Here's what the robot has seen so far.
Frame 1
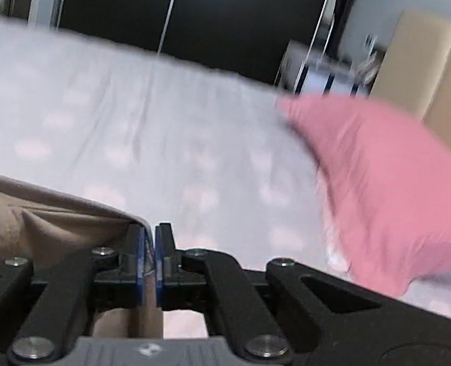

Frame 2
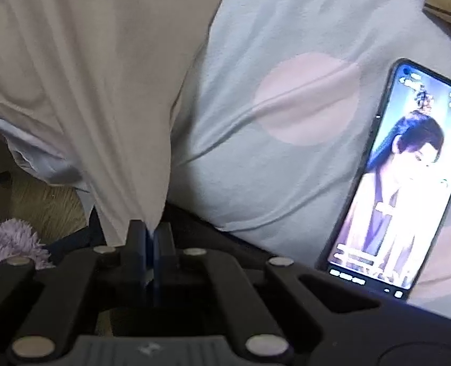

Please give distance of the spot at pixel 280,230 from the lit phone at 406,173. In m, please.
0.09m
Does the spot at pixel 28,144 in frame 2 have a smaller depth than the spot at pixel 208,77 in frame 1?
yes
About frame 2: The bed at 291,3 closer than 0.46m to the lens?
yes
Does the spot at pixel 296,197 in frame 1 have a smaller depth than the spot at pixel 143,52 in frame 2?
no
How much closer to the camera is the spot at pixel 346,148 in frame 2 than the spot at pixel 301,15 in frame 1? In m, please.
1.93m
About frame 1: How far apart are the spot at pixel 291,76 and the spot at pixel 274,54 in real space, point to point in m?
0.57m
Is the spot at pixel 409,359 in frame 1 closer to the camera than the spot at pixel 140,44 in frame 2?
yes
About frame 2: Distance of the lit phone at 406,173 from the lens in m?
0.25m
